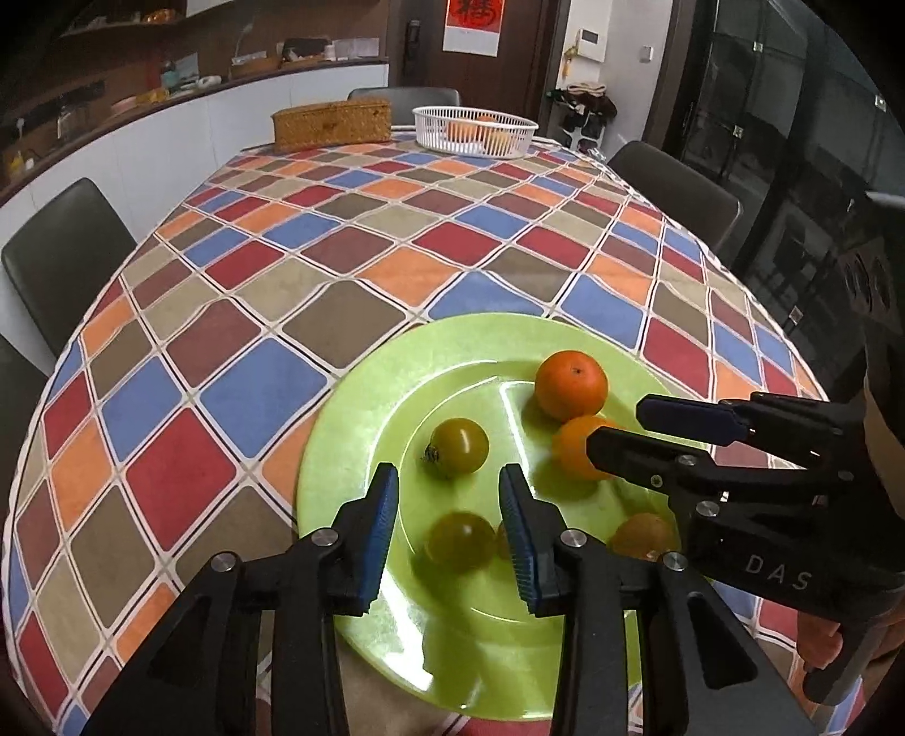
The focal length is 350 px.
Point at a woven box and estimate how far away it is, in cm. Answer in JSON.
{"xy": [350, 121], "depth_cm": 54.3}
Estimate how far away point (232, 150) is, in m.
1.18
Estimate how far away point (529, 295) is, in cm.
27.1
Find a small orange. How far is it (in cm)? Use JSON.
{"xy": [570, 443], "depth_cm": 15.5}
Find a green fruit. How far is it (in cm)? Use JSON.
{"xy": [460, 445], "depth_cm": 15.1}
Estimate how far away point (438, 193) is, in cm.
39.9
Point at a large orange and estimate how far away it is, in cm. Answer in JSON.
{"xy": [570, 381], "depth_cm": 17.1}
